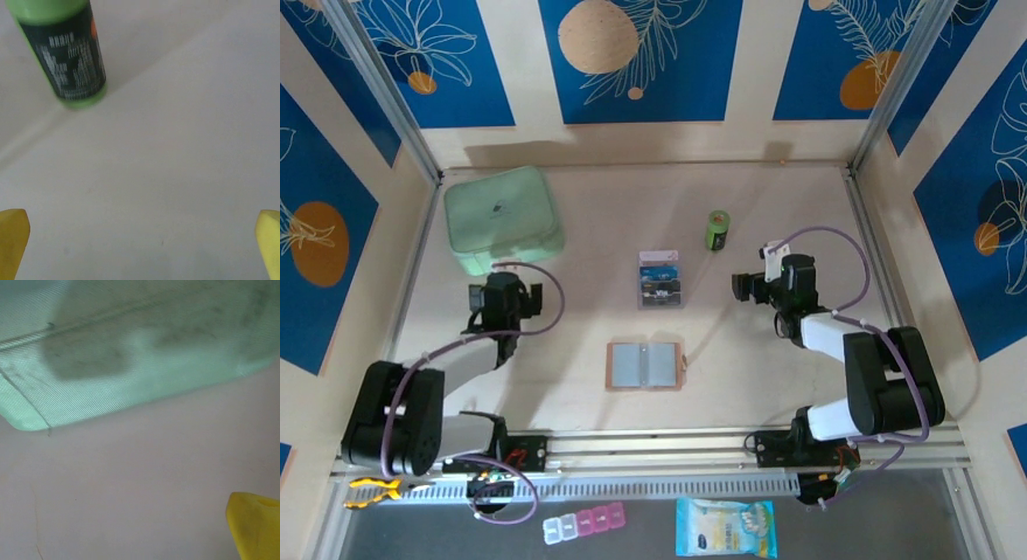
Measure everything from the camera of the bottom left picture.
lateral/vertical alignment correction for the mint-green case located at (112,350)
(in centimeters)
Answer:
Right by 0.1 centimetres and up by 5.0 centimetres.
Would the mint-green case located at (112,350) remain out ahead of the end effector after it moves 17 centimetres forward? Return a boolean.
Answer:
False
